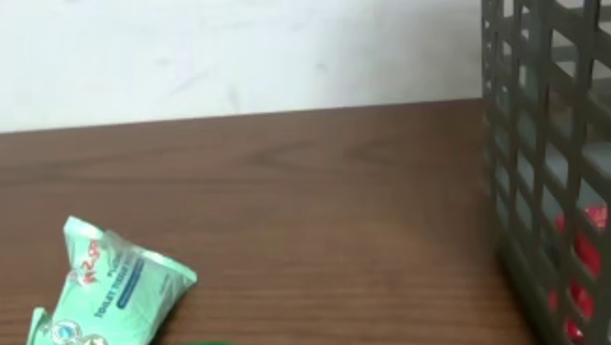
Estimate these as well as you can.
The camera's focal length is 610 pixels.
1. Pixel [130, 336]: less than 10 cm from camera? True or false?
false
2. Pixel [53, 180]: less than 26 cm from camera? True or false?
false
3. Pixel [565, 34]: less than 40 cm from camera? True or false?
true
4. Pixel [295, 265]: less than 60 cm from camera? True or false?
true
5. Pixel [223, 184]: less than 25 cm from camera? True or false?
false
